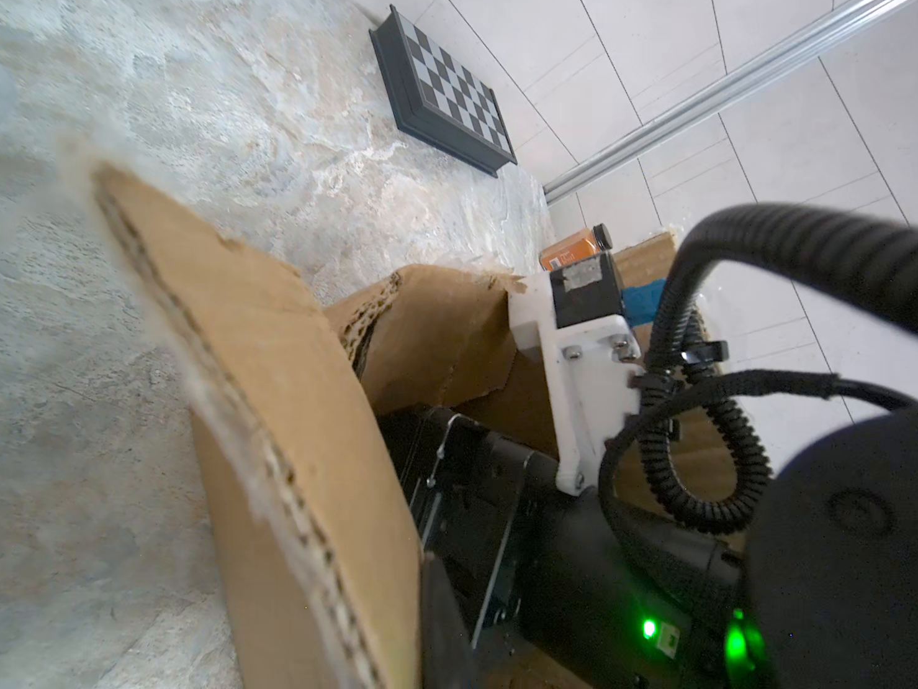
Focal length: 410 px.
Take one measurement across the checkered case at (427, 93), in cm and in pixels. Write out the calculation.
Actual size: about 24.4 cm
Edge pixels: (374, 49), (508, 162)
Apparent size = sqrt((508 - 374)^2 + (162 - 49)^2) = 175 px
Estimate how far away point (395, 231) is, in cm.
41.3
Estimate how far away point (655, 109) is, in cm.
74.8
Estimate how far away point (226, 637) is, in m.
0.203
